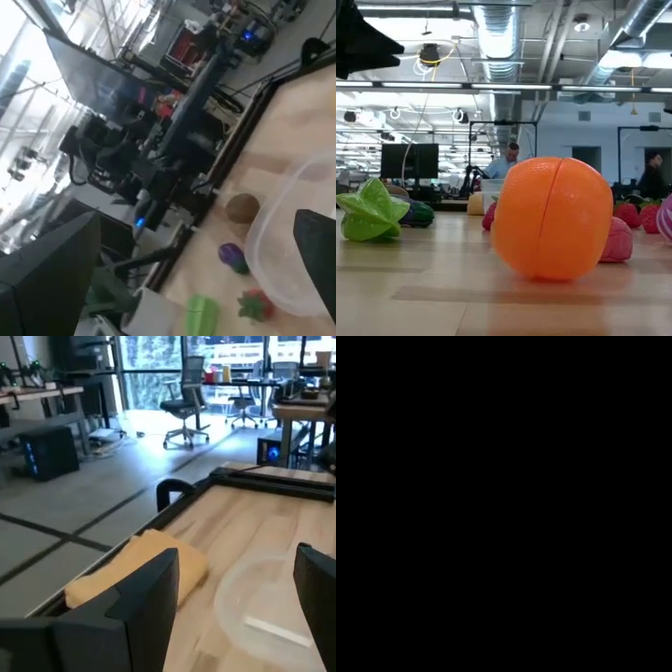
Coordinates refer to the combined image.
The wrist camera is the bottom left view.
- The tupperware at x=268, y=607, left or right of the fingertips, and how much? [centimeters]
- Roughly 7 cm right for the tupperware at x=268, y=607.
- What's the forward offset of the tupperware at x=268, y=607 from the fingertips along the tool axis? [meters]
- Roughly 0.24 m ahead of the tips.
